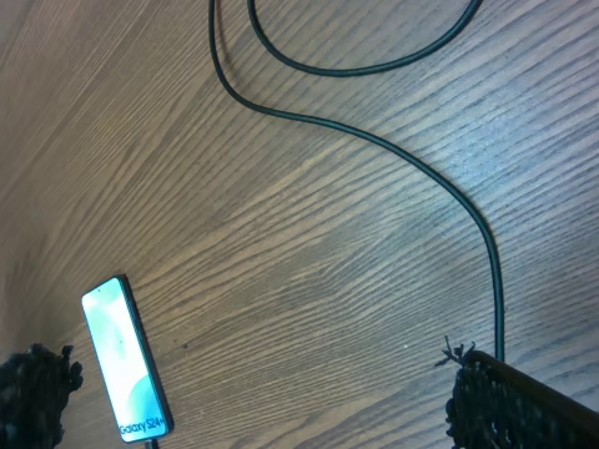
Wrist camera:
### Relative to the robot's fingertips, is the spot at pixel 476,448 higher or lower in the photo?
lower

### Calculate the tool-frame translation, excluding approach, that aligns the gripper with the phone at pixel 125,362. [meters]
left: 0.139 / down: 0.220

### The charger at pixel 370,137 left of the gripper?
no

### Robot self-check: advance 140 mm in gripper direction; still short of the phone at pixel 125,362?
yes

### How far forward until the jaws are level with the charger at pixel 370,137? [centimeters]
19.4

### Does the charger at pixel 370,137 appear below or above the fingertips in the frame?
above

